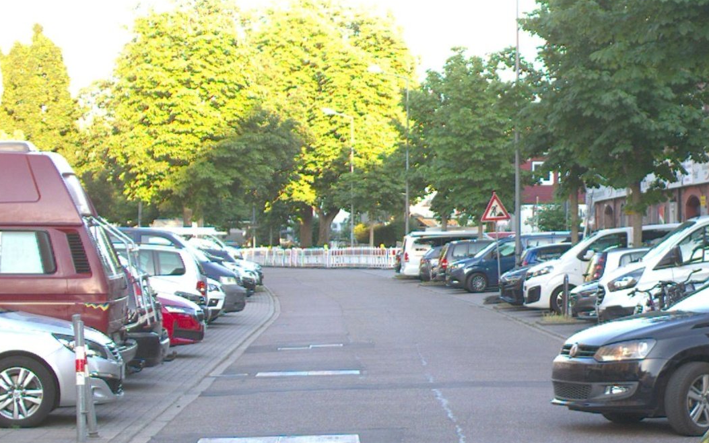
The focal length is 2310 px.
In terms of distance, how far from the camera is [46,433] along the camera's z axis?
18917 mm

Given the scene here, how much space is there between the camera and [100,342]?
60.6 ft

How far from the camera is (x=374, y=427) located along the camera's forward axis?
19373 millimetres

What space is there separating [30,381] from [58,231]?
292 cm

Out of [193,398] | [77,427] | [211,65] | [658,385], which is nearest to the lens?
[658,385]

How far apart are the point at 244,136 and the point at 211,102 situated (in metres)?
1.64

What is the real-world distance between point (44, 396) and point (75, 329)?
648mm

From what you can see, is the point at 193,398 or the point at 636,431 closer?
the point at 636,431

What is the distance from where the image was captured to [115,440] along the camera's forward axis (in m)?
18.4

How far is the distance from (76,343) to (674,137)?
26329 mm

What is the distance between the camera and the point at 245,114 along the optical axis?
256ft

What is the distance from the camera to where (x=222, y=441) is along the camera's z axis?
1849 cm

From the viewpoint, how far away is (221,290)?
3846cm

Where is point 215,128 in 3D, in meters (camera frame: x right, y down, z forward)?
(-4.66, -3.09, 77.75)

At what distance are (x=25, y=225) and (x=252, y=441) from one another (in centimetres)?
500

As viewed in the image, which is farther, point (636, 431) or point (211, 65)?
point (211, 65)

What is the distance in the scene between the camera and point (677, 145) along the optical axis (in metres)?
46.1

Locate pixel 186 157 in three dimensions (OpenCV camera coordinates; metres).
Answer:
(-5.65, -2.13, 77.98)

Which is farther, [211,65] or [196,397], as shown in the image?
[211,65]

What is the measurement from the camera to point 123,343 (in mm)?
20349

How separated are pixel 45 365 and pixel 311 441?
2885 mm

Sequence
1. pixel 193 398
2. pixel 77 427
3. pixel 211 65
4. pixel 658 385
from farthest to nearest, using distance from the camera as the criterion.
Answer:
pixel 211 65 > pixel 193 398 > pixel 77 427 > pixel 658 385

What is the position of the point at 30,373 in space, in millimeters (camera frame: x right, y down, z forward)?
(-2781, 1300, 19906)
